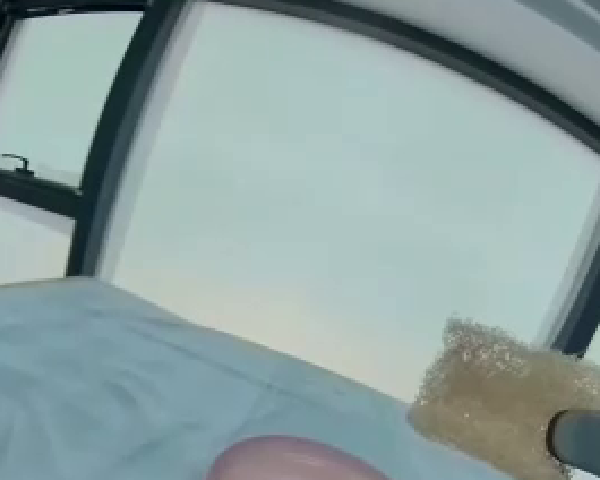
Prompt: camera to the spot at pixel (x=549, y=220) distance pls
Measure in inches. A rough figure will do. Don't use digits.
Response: forty-one inches

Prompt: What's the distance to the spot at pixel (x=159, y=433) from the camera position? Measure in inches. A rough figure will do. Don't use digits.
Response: thirteen inches

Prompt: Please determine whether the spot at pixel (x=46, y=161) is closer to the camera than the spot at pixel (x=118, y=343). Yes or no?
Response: no

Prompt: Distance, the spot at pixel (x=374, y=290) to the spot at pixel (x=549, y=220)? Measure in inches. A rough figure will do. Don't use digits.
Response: twenty-five inches

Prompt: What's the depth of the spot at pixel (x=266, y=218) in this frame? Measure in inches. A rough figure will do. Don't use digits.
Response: forty-five inches

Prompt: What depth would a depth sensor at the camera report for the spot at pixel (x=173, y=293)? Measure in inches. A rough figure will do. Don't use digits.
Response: forty-six inches

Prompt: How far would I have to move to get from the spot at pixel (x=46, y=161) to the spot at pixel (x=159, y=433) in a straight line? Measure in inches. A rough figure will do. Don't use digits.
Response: fifty-four inches

